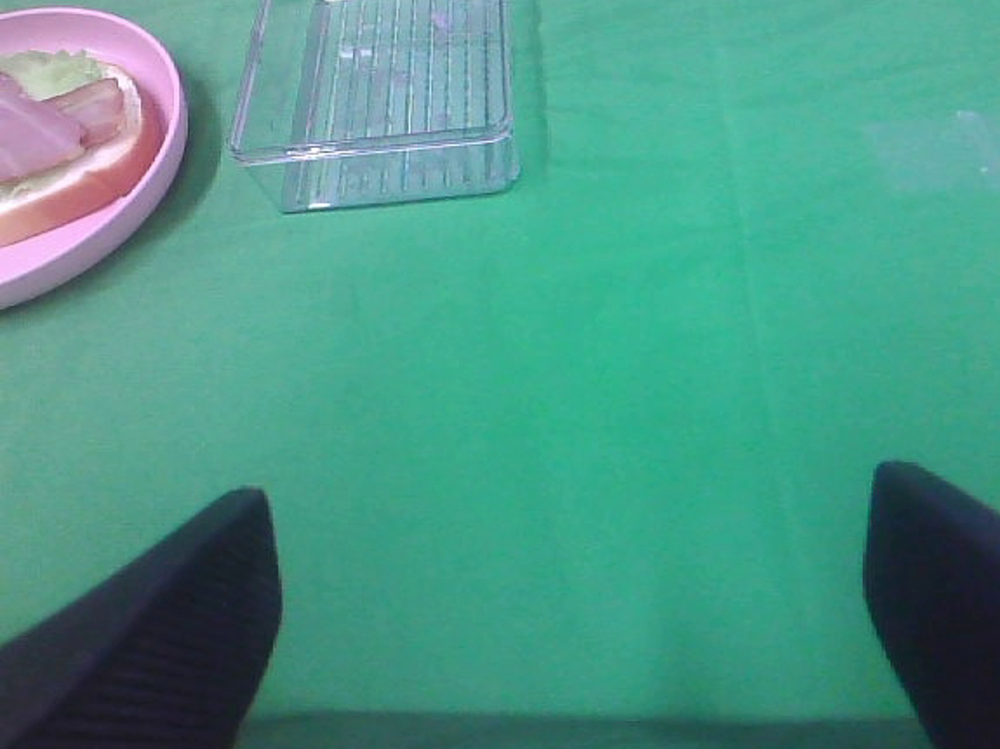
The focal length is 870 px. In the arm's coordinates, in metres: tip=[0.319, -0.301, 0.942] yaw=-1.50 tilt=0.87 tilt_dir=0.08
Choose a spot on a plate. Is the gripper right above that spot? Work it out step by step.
Plate: at (40, 263)
Spot straight below the gripper: (554, 691)
Error right in the image ≈ -0.230 m
Error up in the image ≈ 0.182 m
Image right, in the arm's axes = (cos(yaw), sin(yaw)) = (cos(-1.50), sin(-1.50)) = (0.071, -0.997)
Image up, in the arm's axes = (-sin(yaw), cos(yaw)) = (0.997, 0.071)
Move = error right × image right + error up × image up = -0.230 × (0.071, -0.997) + 0.182 × (0.997, 0.071) = (0.165, 0.242) m
Goal = tip + move = (0.319, -0.301) + (0.165, 0.242) = (0.484, -0.059) m
Length of the move = √(0.165² + 0.242²) = 0.293 m
Lined up (within 0.02 m)? 0.293 ≥ 0.02, so no
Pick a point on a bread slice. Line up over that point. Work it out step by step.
Bread slice: at (60, 195)
Spot straight below the gripper: (554, 691)
Error right in the image ≈ -0.242 m
Error up in the image ≈ 0.231 m
Image right, in the arm's axes = (cos(yaw), sin(yaw)) = (cos(-1.50), sin(-1.50)) = (0.071, -0.997)
Image up, in the arm's axes = (-sin(yaw), cos(yaw)) = (0.997, 0.071)
Move = error right × image right + error up × image up = -0.242 × (0.071, -0.997) + 0.231 × (0.997, 0.071) = (0.213, 0.258) m
Goal = tip + move = (0.319, -0.301) + (0.213, 0.258) = (0.532, -0.043) m
Length of the move = √(0.213² + 0.258²) = 0.335 m
Lined up already (within 0.02 m)? 0.335 ≥ 0.02, so no
